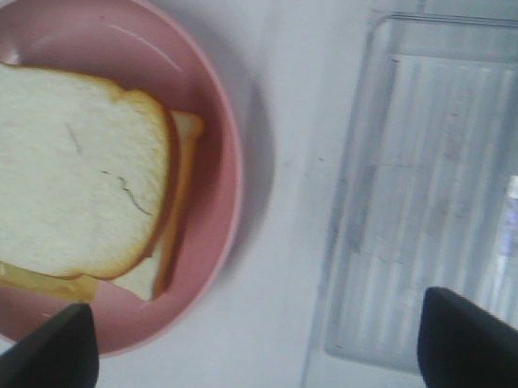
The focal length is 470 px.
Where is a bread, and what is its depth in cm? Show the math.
Position in the image: (60, 157)
Edges: (36, 271), (66, 72)
Size in pixels = √((66 - 36)² + (271 - 72)²) = 201 px
True size ≈ 10.1 cm
Depth = focal length · true size / size in pixels = 470 · 10.1 / 201 = 23.6 cm
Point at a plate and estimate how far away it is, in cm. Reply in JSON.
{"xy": [117, 38], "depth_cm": 26.9}
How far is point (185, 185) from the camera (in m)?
0.261
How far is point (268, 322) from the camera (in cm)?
27.9
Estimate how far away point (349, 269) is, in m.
0.265
